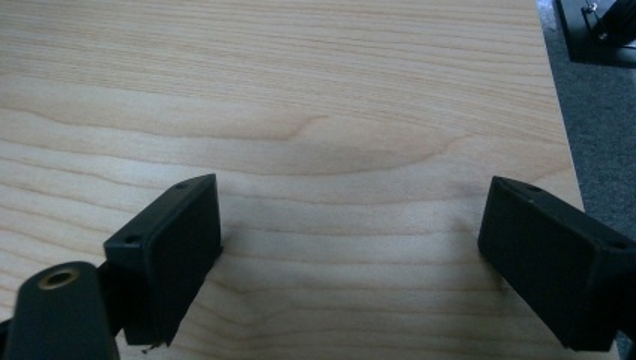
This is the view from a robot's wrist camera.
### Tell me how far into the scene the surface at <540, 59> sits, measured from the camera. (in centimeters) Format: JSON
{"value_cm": 13.7}

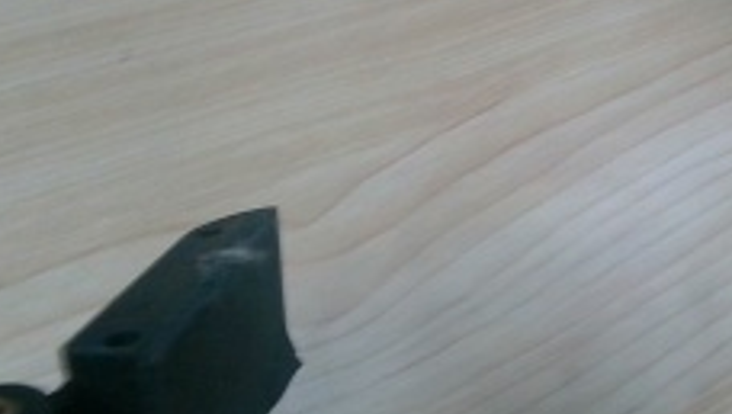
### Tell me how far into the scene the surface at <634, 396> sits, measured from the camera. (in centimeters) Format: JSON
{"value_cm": 13.3}

